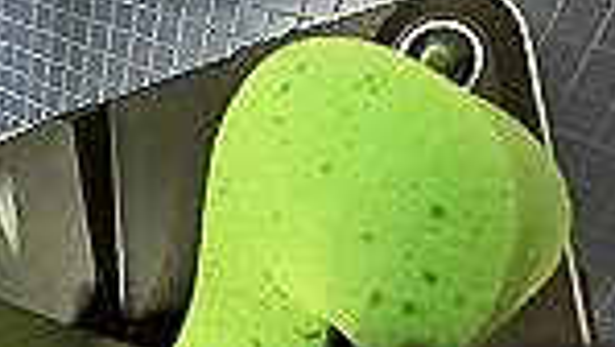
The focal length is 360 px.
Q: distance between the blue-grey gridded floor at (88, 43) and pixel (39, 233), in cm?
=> I get 46.5 centimetres.
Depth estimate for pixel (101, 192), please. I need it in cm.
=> Depth: 40.2 centimetres.
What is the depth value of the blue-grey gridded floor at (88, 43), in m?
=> Close to 0.714 metres.
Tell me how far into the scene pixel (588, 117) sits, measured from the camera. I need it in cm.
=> It's about 44.9 centimetres away.
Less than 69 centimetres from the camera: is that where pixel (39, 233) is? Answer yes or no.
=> Yes
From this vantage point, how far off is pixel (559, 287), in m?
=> Close to 0.226 metres.
